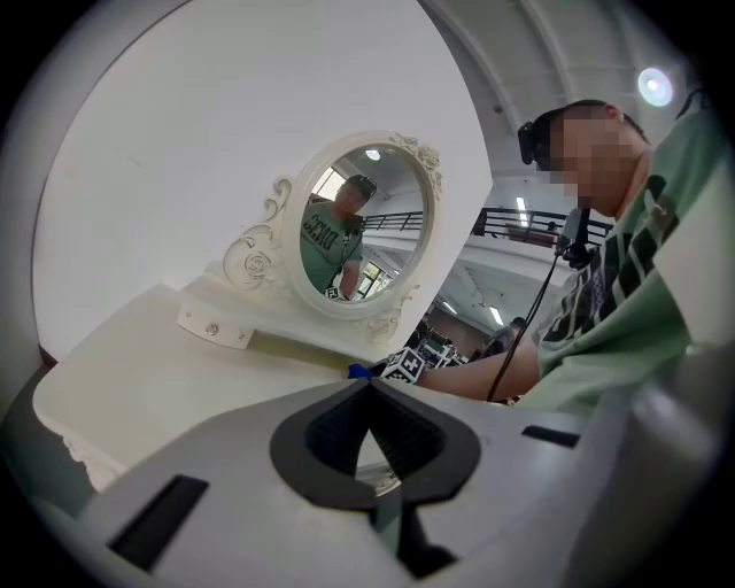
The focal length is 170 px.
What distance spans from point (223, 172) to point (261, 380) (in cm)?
52.3

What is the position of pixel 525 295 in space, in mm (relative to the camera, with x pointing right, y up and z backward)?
(2977, -55, -2605)

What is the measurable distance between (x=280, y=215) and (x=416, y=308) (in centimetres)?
65.7

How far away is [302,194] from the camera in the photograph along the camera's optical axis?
400mm

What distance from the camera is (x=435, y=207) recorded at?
621mm

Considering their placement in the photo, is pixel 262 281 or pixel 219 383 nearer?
pixel 219 383

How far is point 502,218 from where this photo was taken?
2634 mm

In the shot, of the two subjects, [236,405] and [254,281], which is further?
[254,281]

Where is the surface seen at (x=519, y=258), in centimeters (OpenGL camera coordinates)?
(225.7, 50.3, -206.4)

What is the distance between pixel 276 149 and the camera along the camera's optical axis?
1.171ft

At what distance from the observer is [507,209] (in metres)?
2.60

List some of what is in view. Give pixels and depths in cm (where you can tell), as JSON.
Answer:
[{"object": "cloth", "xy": [360, 370], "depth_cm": 50.8}, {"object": "tabletop", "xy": [151, 379]}]

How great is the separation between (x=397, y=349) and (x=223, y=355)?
73.4 centimetres

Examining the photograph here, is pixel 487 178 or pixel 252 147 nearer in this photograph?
pixel 252 147

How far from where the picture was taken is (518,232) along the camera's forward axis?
2.36 metres

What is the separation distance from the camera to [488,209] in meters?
2.87

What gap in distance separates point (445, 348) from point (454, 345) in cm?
44.1

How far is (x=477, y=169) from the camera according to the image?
2.310 ft
